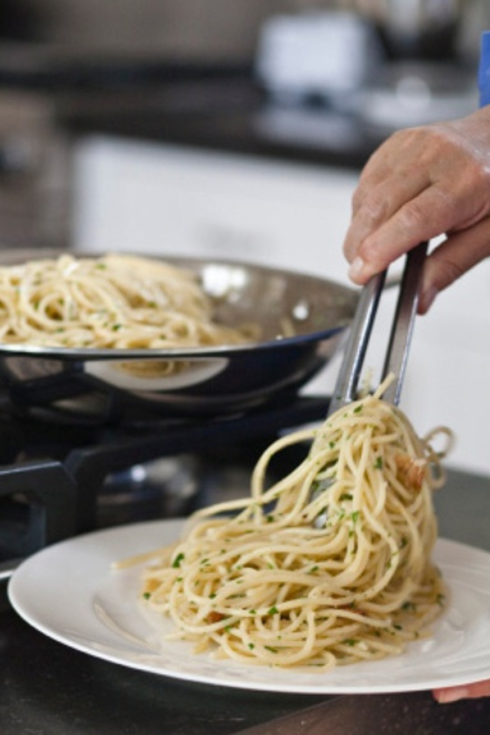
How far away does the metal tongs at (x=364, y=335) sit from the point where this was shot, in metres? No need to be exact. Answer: 1.29
